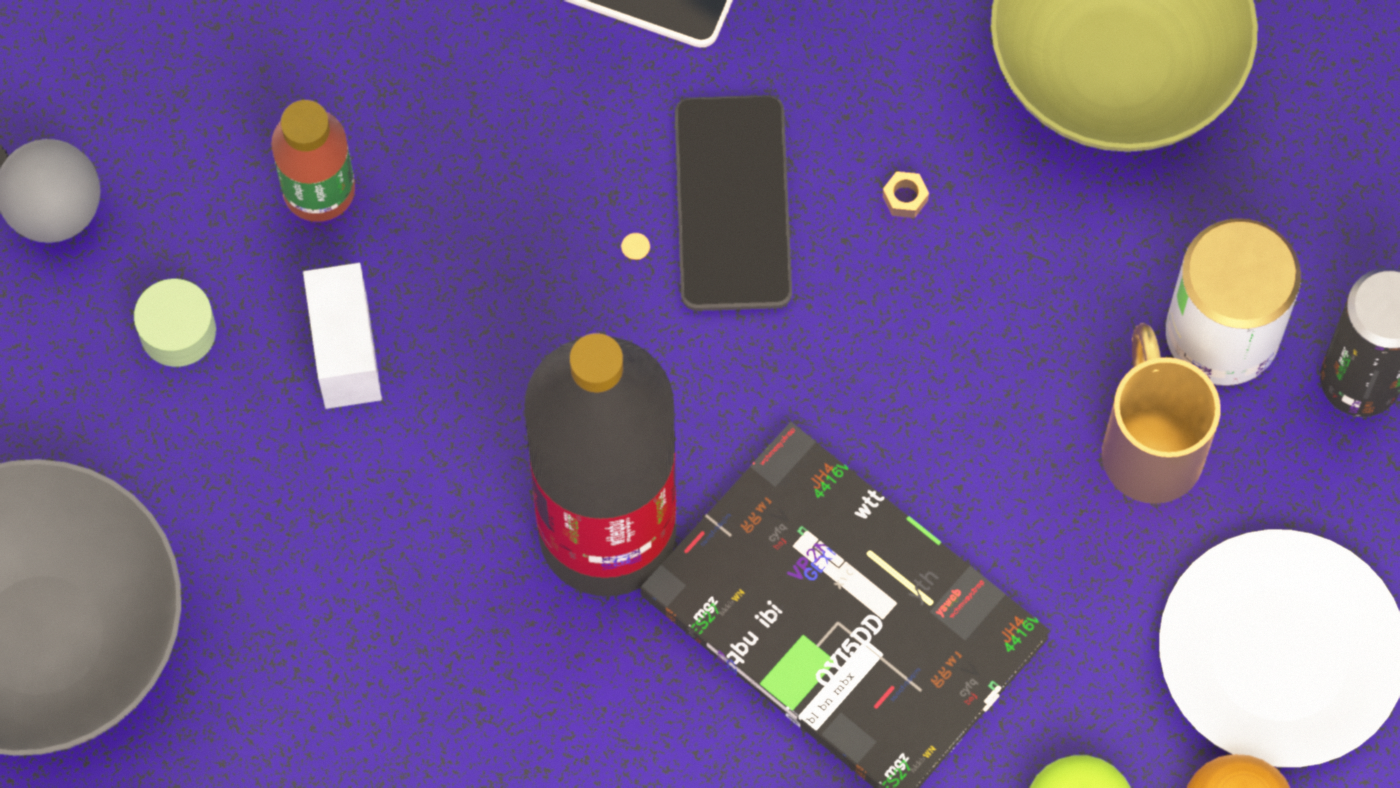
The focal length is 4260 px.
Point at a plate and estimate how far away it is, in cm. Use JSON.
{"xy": [1282, 648], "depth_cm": 268.2}
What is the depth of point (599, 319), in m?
2.763
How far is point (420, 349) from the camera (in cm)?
275.6
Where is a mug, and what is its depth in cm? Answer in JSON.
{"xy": [1159, 425], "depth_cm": 273.4}
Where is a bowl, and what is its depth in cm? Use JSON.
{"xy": [1125, 65], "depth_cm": 282.2}
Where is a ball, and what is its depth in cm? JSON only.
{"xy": [48, 190], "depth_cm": 272.5}
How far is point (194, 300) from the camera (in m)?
2.737
